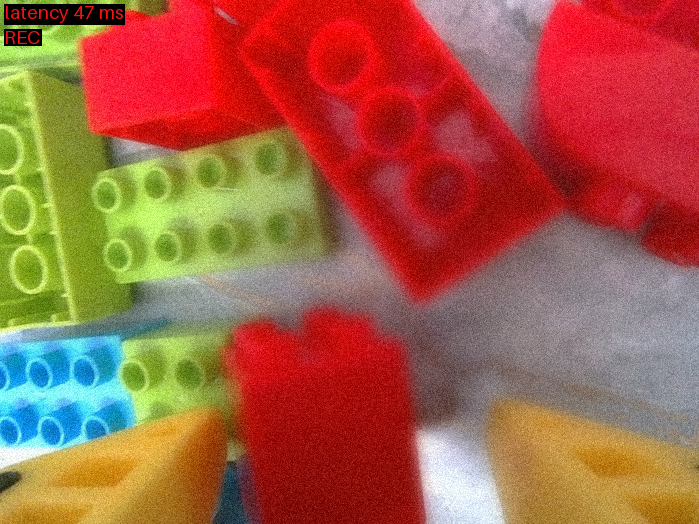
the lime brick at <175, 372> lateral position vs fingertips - left 4.3 cm
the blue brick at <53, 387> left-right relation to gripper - left
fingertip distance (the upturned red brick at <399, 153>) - 5.8 cm
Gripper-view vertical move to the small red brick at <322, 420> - up
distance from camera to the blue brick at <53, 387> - 12.0 cm
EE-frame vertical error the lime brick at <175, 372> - up 0.4 cm
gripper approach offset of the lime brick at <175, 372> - 1.2 cm
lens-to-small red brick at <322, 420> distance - 7.6 cm
